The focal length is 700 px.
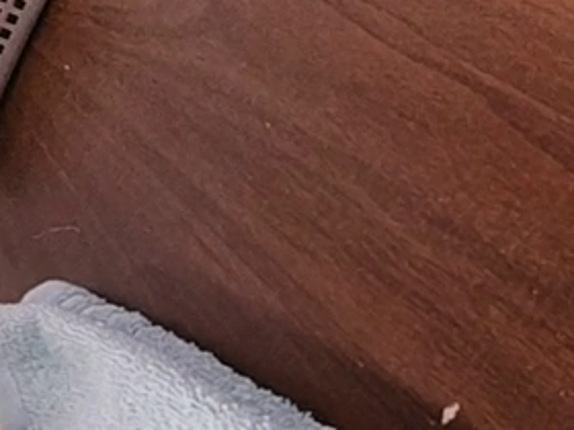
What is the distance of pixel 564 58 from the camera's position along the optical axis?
13.9 cm

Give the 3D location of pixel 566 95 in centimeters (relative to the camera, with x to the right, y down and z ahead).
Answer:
(5.7, -2.6, 13.6)

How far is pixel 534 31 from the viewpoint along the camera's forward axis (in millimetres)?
147

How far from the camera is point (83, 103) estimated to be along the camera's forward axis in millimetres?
333

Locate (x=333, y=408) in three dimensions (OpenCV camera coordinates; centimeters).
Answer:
(1.0, 4.5, 15.8)

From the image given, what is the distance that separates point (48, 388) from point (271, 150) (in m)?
0.125

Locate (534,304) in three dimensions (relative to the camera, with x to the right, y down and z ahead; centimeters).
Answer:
(4.8, 1.7, 12.7)

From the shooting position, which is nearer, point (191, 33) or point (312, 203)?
point (312, 203)

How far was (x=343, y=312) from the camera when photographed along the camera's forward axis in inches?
6.45

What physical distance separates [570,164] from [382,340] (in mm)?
57

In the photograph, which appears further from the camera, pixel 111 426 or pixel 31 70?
pixel 31 70

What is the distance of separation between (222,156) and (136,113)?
0.075 meters

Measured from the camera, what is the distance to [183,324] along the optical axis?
8.38 inches

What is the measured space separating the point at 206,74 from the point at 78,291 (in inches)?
3.68

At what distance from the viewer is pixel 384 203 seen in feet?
0.540

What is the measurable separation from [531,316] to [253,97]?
12.3 centimetres

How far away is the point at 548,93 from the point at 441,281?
0.153 feet

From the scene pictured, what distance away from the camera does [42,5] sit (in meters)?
0.438

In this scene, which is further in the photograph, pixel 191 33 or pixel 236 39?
pixel 191 33

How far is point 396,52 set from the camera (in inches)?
7.00

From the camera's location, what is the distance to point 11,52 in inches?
17.13

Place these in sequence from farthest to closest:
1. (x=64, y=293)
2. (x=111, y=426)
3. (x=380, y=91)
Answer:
(x=64, y=293), (x=111, y=426), (x=380, y=91)

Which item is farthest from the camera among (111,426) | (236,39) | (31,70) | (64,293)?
(31,70)
